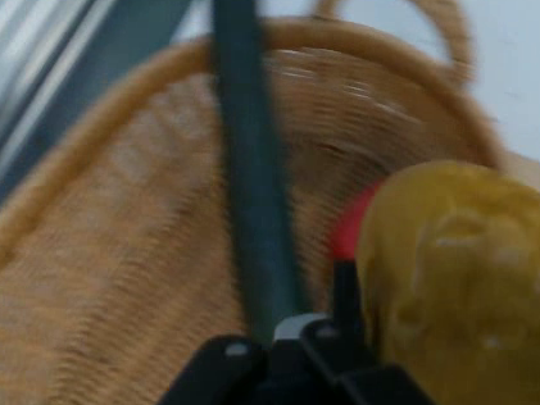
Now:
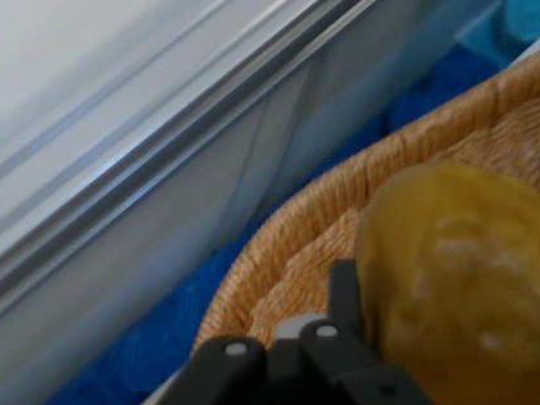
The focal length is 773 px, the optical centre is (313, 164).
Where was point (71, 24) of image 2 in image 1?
out of view
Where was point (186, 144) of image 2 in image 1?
out of view
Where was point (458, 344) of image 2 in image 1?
moved
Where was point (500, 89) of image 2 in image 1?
[74, 146]
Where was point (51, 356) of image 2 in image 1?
out of view
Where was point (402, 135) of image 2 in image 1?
[11, 204]
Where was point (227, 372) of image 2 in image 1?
on the gripper
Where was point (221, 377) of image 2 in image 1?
on the gripper
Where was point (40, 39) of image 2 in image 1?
out of view
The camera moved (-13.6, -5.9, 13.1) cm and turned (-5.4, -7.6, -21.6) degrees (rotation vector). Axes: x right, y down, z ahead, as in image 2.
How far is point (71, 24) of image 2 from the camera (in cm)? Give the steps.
Same point in image 1: out of view, so can't triangulate
Depth ≈ 50.4 cm
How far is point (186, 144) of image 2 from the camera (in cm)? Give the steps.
Same point in image 1: out of view, so can't triangulate
Depth ≈ 49.5 cm
